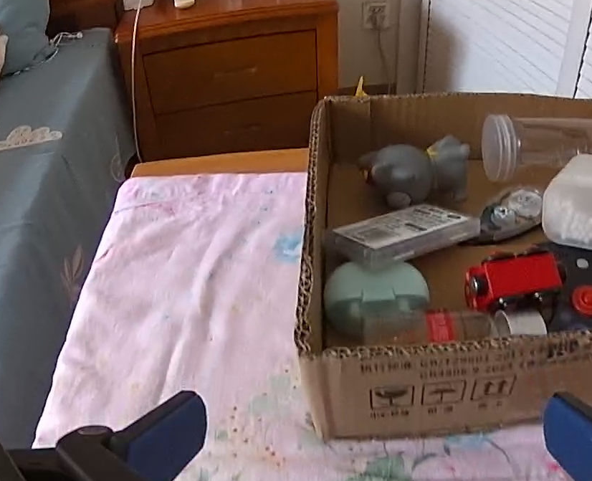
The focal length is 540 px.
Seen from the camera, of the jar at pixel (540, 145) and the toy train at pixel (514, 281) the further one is the jar.
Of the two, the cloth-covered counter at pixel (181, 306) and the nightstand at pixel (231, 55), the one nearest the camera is the cloth-covered counter.
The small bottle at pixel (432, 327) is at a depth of 9.6 inches.
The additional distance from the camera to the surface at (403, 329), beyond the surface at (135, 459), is 5.9 inches.
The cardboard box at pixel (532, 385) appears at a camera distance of 9.0 inches.
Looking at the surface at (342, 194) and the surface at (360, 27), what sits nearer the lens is the surface at (342, 194).
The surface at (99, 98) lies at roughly 37.3 inches from the camera.
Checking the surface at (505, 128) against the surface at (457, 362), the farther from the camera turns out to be the surface at (505, 128).
